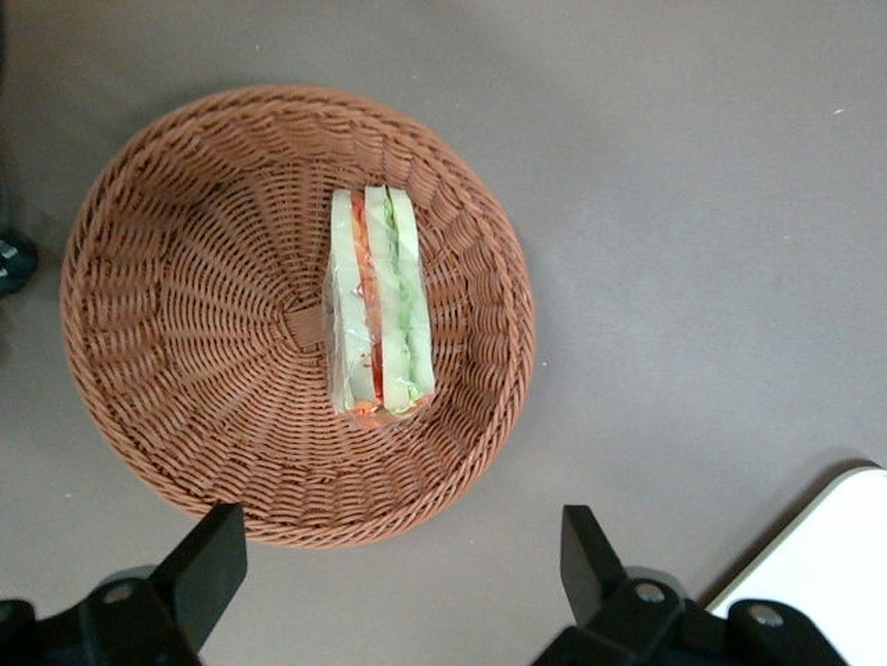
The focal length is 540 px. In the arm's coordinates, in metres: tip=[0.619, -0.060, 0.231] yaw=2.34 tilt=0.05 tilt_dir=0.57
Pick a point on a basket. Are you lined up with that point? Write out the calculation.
Basket: pixel (167, 335)
Going straight down, the gripper lands at: (423, 404)
Offset right in the picture: about -0.185 m
Offset up in the picture: about 0.011 m
Picture right, in the arm's axes = (cos(yaw), sin(yaw)) = (cos(2.34), sin(2.34)) = (-0.696, 0.718)
Picture up, in the arm's axes = (-sin(yaw), cos(yaw)) = (-0.718, -0.696)
Move = offset right * picture right + offset up * picture up = -0.185 * (-0.696, 0.718) + 0.011 * (-0.718, -0.696) = (0.121, -0.140) m
Goal = tip + move = (0.619, -0.060) + (0.121, -0.140) = (0.740, -0.200) m
Distance to move = sqrt(0.121^2 + (-0.140)^2) = 0.185 m
Lined up (within 0.02 m)? 0.185 >= 0.02, so no
